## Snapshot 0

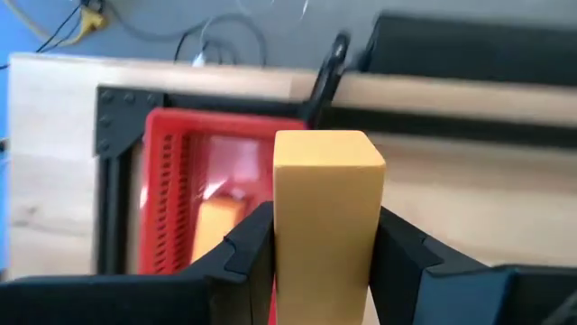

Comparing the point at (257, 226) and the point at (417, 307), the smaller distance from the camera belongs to the point at (417, 307).
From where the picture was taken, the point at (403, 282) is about 68 mm away.
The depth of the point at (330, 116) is 223 mm.
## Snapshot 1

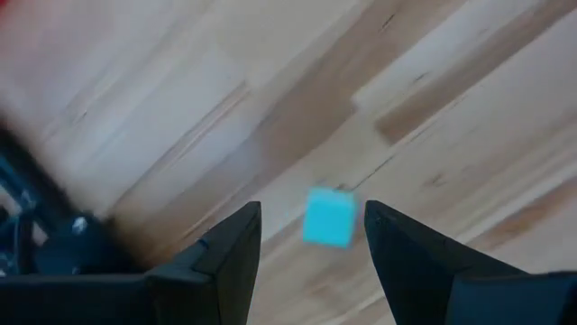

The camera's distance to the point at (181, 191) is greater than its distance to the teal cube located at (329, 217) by 35 mm.
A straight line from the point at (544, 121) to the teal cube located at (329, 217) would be 150 mm long.
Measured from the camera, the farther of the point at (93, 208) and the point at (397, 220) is the point at (93, 208).
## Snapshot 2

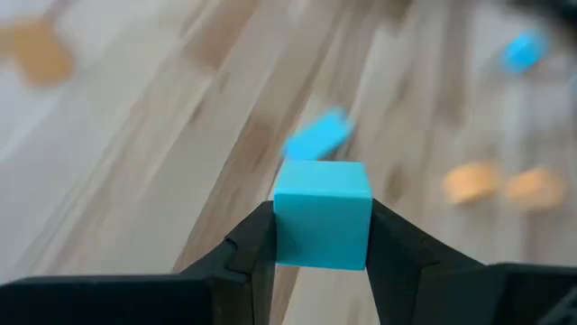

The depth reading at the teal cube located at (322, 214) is 93 mm.
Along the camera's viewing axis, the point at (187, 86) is 251 mm out.
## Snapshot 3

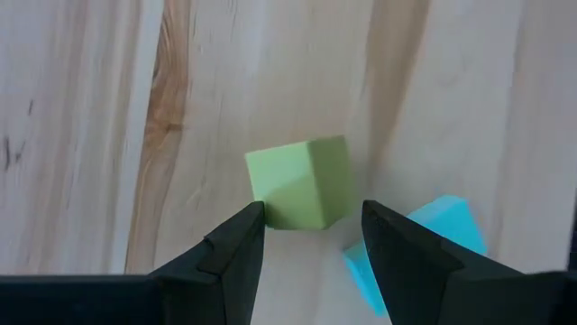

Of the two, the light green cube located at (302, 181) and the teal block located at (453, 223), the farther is the teal block.
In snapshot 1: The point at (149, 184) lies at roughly 218 mm from the camera.
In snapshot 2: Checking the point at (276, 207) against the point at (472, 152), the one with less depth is the point at (276, 207).
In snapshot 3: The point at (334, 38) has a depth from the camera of 138 mm.
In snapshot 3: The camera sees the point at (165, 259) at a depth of 129 mm.
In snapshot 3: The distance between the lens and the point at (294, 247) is 138 mm.
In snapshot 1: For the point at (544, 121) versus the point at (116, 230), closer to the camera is the point at (544, 121).
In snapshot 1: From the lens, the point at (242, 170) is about 209 mm away.
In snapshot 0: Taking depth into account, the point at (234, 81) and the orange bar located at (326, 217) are 196 mm apart.
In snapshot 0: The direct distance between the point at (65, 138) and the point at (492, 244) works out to 385 mm.
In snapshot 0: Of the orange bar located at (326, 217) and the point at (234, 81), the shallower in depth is the orange bar located at (326, 217).
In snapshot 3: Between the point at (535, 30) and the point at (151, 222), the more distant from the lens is the point at (535, 30).
